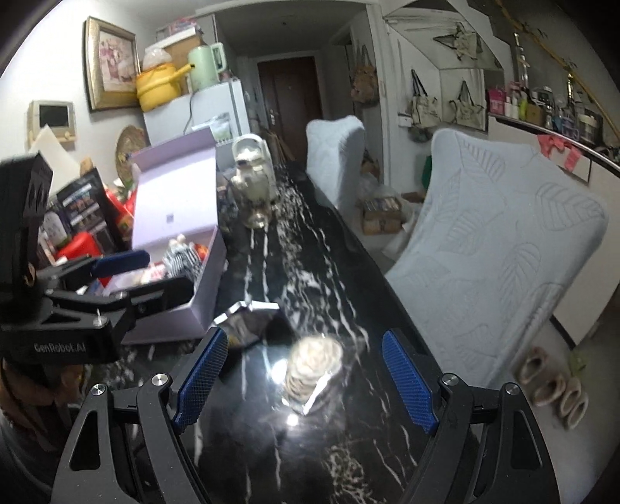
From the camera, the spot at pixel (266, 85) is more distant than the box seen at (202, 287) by 265.9cm.
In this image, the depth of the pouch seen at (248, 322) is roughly 27.3cm.
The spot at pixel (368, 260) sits 39.0cm from the camera.
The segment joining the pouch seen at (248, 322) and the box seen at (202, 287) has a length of 9.6cm.
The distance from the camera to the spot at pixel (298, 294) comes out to 34.8cm.
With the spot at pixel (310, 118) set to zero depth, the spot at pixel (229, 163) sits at -275.9cm.
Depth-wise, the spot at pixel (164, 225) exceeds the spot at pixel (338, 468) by 29.1cm.
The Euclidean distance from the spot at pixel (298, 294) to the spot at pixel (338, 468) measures 24.3cm.
